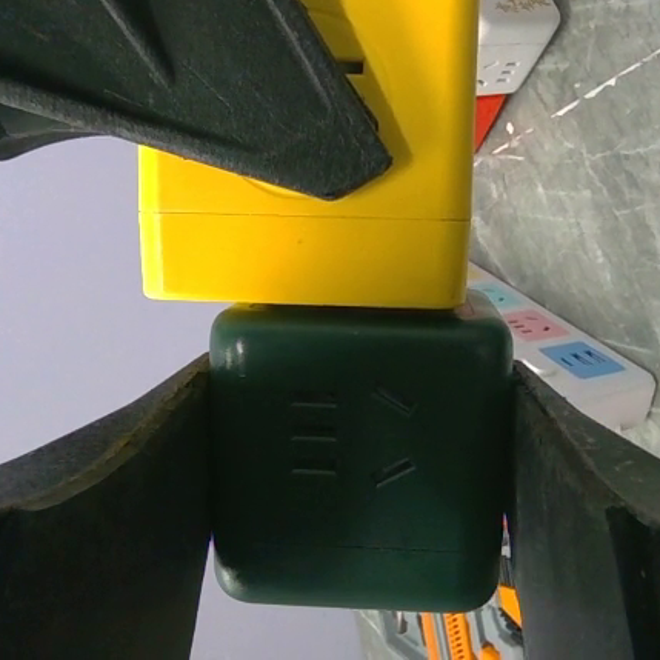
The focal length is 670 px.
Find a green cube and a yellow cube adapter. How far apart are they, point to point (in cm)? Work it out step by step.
Green cube: pixel (357, 391), depth ~ 11.8 cm
Yellow cube adapter: pixel (250, 243), depth ~ 11.6 cm
Gap across the image ~ 3.2 cm
Depth gap = 11.8 - 11.6 = 0.2 cm
Straight-line distance = sqrt(gap across the image**2 + depth gap**2) = sqrt(3.2**2 + 0.2**2) = 3.2 cm
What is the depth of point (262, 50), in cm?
10.2
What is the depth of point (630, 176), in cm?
34.2
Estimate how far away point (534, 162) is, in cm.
40.1
